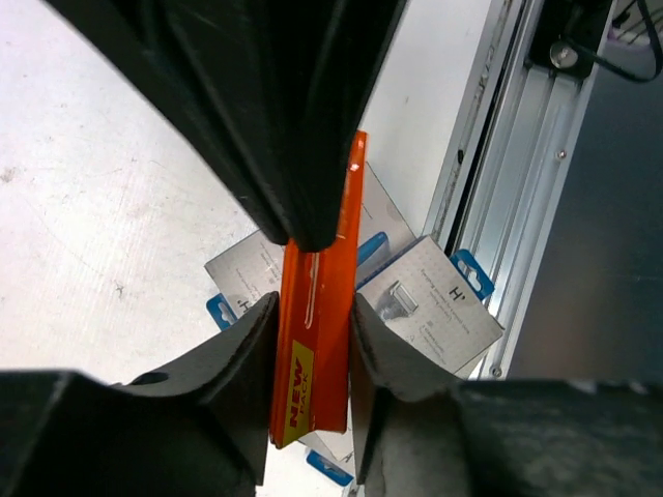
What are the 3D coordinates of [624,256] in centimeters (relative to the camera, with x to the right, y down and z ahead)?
(31.7, 0.3, 43.3)

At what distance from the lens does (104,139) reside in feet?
1.406

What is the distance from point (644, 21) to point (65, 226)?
653mm

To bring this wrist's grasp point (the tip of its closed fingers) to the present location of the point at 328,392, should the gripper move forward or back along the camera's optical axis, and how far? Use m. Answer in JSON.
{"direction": "back", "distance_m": 0.024}

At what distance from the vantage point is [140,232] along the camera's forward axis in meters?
0.428

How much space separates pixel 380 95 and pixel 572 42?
0.669ft

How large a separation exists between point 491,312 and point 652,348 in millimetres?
179

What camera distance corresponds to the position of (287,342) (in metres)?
0.116

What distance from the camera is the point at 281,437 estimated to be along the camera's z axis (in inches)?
4.34

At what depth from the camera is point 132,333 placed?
427 millimetres

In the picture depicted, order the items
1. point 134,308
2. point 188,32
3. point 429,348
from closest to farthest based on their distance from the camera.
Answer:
point 188,32 → point 429,348 → point 134,308

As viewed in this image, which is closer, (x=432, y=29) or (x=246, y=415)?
(x=246, y=415)

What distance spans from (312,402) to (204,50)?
0.100 metres

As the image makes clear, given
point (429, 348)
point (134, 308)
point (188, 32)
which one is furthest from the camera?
point (134, 308)

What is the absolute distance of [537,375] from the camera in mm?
432

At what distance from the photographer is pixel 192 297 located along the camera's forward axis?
42.8 centimetres

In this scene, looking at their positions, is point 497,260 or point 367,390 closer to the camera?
point 367,390

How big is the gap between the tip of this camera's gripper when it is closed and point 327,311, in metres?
0.023

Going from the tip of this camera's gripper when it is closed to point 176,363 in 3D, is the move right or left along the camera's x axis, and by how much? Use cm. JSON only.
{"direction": "left", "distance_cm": 2.6}

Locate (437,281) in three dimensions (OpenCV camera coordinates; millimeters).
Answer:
(96, 25, 361)

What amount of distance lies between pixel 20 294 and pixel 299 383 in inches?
17.44

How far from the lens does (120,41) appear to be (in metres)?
0.065

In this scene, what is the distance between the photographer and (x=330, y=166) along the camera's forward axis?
0.091 metres

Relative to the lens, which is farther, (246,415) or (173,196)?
(173,196)

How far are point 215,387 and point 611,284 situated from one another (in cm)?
48.8

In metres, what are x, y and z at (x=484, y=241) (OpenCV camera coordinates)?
(0.165, -0.012, 0.433)

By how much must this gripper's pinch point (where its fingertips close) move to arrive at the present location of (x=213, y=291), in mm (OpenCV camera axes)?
(-116, 23, 278)
